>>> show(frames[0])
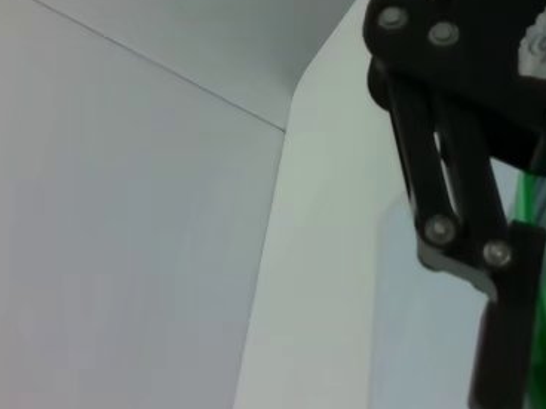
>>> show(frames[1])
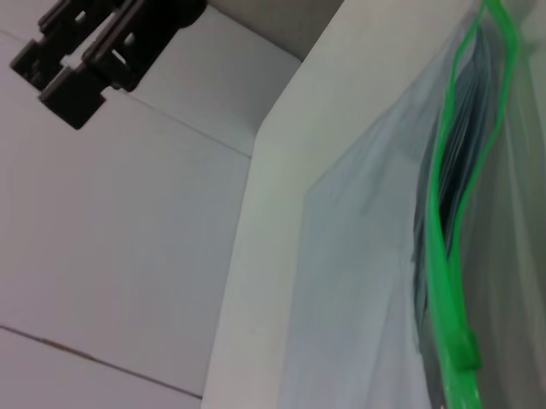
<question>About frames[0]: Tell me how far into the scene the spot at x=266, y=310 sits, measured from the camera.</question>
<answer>~618 mm</answer>
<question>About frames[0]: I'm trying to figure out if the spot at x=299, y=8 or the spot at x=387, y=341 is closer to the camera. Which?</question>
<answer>the spot at x=387, y=341</answer>
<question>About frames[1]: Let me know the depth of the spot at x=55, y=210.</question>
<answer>~555 mm</answer>
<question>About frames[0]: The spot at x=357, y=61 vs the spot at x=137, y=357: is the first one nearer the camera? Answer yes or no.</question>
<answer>no</answer>
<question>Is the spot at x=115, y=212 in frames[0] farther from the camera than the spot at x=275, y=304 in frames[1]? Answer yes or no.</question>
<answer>yes</answer>
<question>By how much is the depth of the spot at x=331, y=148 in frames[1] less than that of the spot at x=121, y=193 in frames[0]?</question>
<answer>153 mm</answer>
